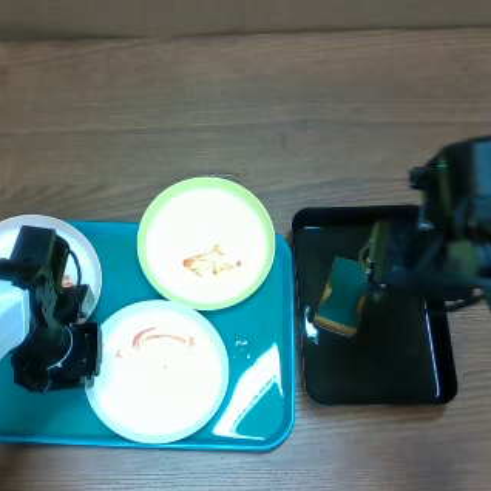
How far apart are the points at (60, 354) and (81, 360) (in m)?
0.034
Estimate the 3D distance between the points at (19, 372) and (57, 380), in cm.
4.9
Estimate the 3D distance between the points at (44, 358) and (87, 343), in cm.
6.3
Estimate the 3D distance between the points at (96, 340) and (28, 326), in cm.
16.8
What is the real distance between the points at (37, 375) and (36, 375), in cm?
0.2
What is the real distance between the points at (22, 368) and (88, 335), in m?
0.086
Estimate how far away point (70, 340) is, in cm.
77.9
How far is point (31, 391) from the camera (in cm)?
81.5
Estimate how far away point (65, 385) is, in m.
0.806
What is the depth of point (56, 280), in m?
0.749
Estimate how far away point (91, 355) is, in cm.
79.1
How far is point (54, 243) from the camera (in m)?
0.757
